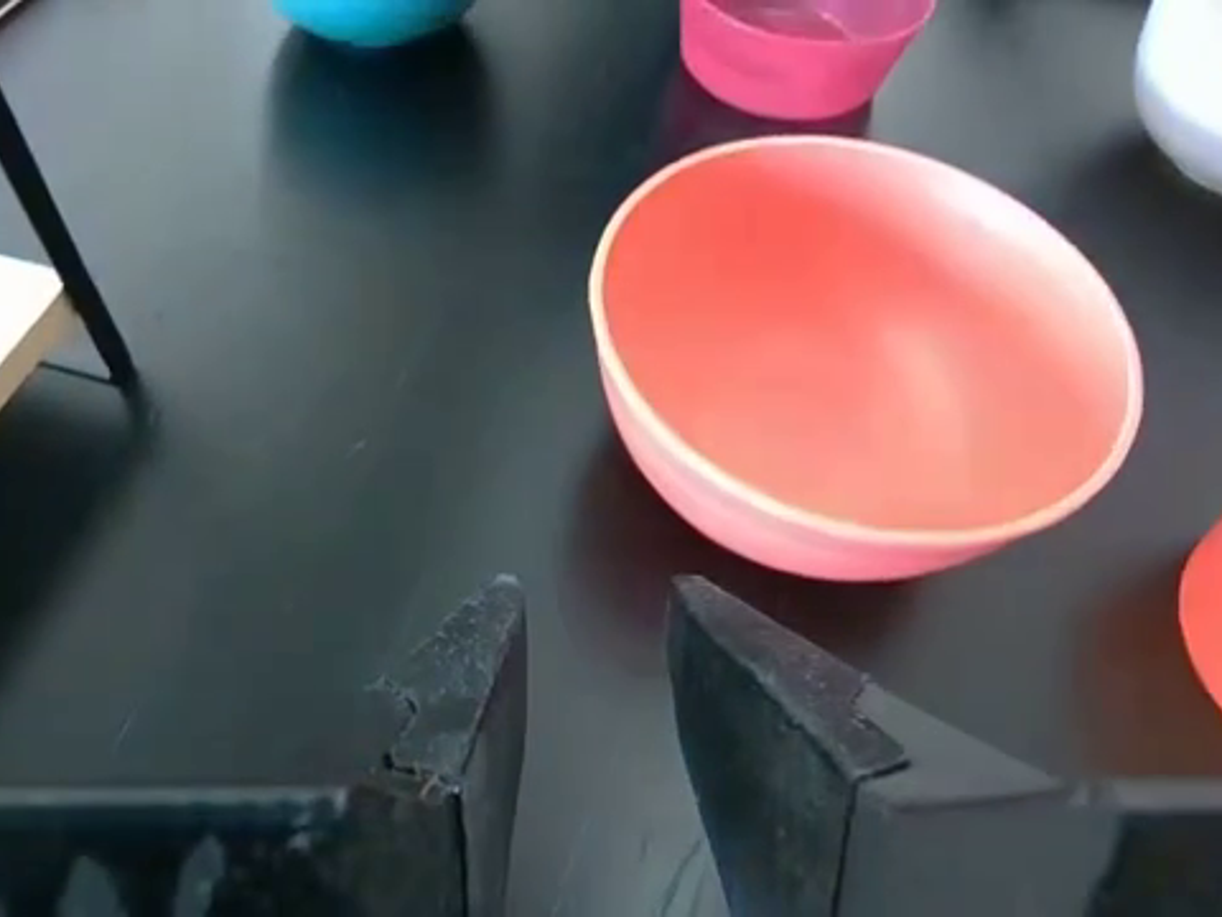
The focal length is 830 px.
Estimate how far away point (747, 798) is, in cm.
7.8
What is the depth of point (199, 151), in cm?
37.2
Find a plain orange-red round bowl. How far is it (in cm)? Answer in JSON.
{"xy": [869, 352], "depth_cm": 29.8}
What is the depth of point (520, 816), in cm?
22.5
